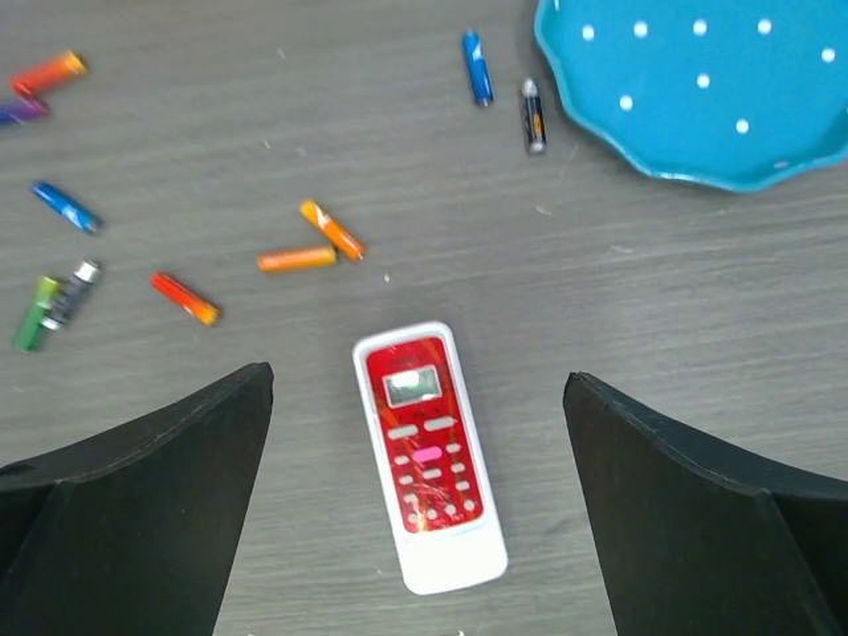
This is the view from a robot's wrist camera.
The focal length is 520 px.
Operator: Distance of the green battery at <28, 338> from the gripper fingertips?
Robot: 10.2 in
Operator: The gripper tips — how far from the orange battery at <339, 237>?
Robot: 6.1 in
